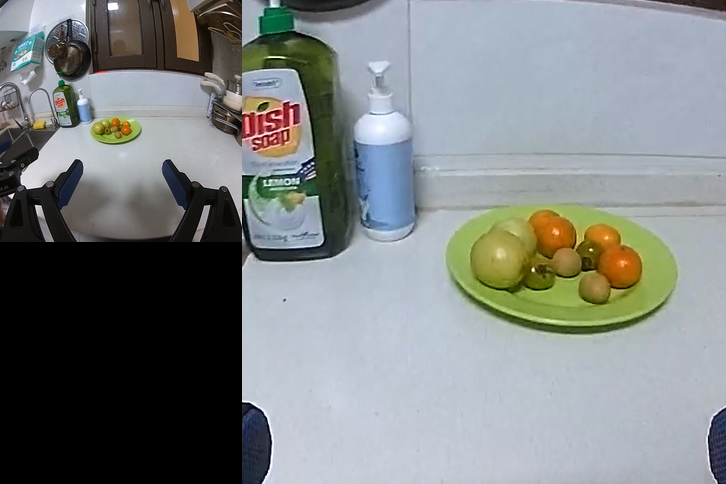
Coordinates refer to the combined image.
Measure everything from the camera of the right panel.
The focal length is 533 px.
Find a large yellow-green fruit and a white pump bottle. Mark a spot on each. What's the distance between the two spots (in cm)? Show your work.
Large yellow-green fruit: pixel (498, 260), depth ~ 44.8 cm
White pump bottle: pixel (386, 171), depth ~ 51.7 cm
Offset in the image plane ~ 14.1 cm
Depth offset = 51.7 - 44.8 = 6.9 cm
Total distance = sqrt(offset in the image plane**2 + depth offset**2) = sqrt(14.1**2 + 6.9**2) = 15.7 cm
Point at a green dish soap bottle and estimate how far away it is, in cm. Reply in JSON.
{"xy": [285, 153], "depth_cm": 45.9}
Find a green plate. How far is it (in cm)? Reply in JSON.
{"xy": [639, 304], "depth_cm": 44.2}
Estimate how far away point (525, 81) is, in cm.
58.2
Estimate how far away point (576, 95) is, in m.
0.595
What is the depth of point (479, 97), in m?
0.585
